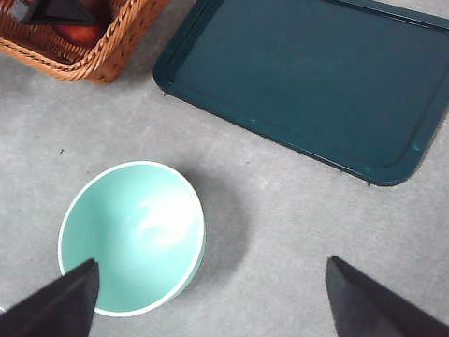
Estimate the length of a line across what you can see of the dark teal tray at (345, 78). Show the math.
True size: about 26.6 cm
Opposite edges: (193, 7), (443, 115)
Apparent size = sqrt((443 - 193)^2 + (115 - 7)^2) = 272 px
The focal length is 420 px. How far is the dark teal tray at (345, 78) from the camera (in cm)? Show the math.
Depth = focal length * true size / apparent size = 420 * 26.6 / 272 = 41.1 cm
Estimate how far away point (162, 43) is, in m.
0.453
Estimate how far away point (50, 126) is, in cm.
45.4
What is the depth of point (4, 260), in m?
0.408
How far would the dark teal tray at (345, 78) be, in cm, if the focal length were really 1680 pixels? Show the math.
Depth = focal length * true size / apparent size = 1680 * 26.6 / 272 = 164.3 cm
